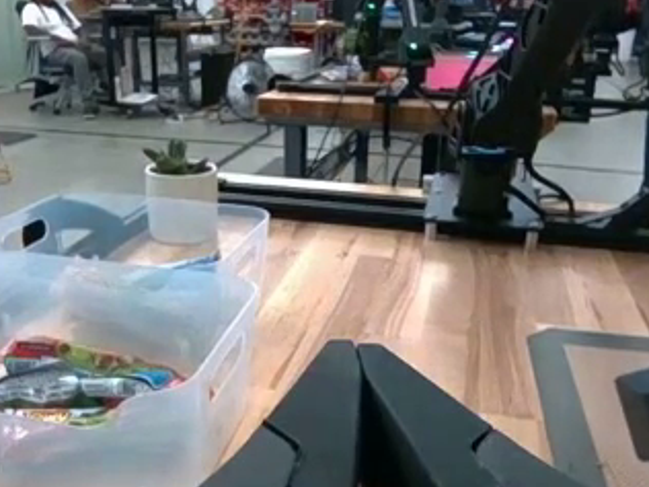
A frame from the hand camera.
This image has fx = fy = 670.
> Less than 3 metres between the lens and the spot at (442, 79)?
Yes.
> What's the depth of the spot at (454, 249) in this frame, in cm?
It's about 71.7 centimetres away.
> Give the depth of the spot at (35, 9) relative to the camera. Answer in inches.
179.8 inches or so.
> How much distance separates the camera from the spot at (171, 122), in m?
4.863 metres or so.
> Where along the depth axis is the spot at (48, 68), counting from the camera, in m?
Close to 4.797 metres.
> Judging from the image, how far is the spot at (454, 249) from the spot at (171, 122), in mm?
roughly 4424 millimetres
